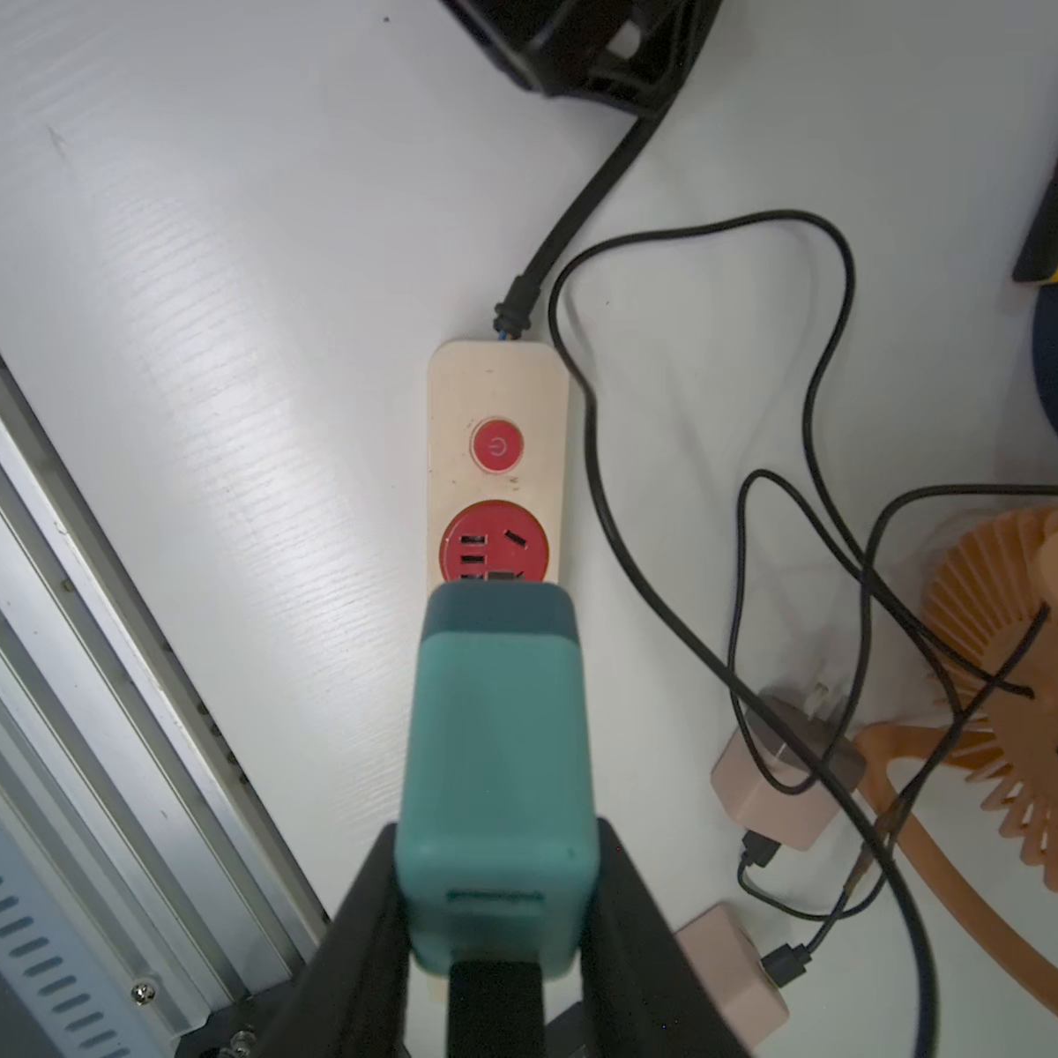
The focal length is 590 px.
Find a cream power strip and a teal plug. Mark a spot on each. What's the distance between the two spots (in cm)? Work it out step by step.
Cream power strip: pixel (494, 383), depth ≈ 19.3 cm
Teal plug: pixel (500, 817), depth ≈ 7.4 cm
Offset across the image ≈ 7.6 cm
Depth offset = 19.3 − 7.4 = 11.9 cm
Total distance = √(offset across the image² + depth offset²) = √(7.6² + 11.9²) = 14.1 cm
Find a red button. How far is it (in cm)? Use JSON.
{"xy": [500, 435], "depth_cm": 19.5}
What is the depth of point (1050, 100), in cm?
20.2
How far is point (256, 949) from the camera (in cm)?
26.8
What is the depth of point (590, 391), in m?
0.217
